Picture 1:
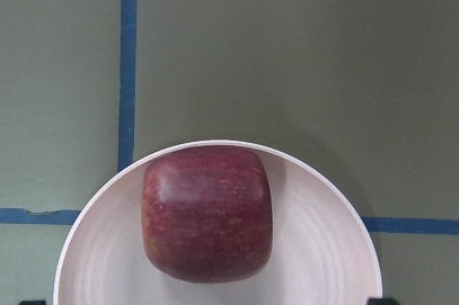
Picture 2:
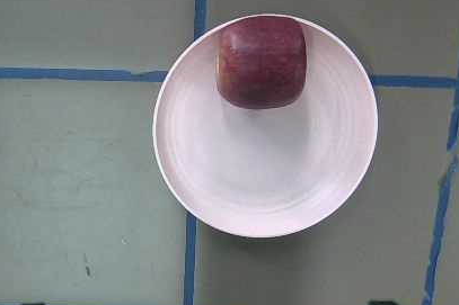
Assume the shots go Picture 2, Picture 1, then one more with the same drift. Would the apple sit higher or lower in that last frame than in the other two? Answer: lower
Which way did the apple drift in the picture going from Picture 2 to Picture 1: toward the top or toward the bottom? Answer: toward the bottom
